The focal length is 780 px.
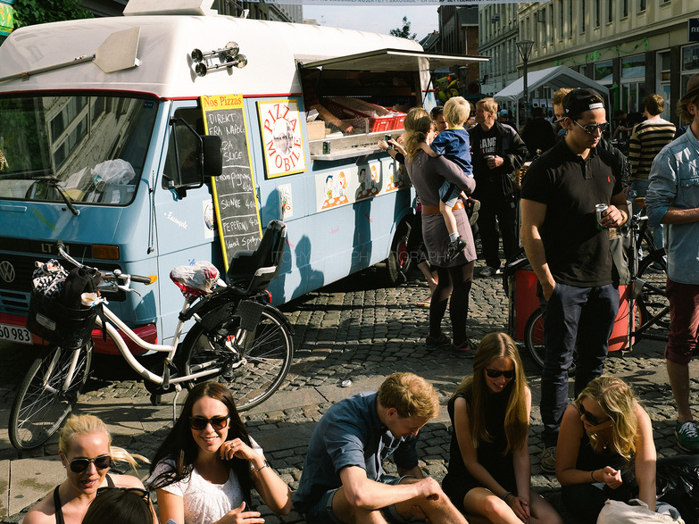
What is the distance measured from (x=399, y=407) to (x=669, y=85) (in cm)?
2917

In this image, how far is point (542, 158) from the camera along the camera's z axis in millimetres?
4275

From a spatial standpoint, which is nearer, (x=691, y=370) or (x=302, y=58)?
(x=691, y=370)

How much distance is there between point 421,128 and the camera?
21.4 ft

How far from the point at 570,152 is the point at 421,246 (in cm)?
471

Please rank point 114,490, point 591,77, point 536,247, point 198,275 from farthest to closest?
point 591,77 > point 198,275 > point 536,247 > point 114,490

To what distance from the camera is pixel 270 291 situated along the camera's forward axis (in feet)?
21.9

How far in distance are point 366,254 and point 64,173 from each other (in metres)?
3.37

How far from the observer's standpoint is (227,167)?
20.6ft

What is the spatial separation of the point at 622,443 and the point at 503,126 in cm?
597

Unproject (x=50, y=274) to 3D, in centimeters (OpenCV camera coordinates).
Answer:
(-178, 7, 468)

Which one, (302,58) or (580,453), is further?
(302,58)

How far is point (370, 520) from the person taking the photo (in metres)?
3.37

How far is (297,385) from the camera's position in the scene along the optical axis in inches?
233

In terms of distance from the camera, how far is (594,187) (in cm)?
431

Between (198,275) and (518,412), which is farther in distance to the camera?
(198,275)

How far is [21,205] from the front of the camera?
5.66m

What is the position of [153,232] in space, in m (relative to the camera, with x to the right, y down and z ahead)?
(-1.37, -0.21, 5.49)

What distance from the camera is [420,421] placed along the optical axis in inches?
136

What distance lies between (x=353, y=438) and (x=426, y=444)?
140cm

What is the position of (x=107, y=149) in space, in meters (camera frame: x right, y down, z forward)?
(-1.75, -0.82, 5.69)

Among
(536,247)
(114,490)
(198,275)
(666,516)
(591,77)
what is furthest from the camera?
(591,77)

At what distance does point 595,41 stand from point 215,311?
3754 cm
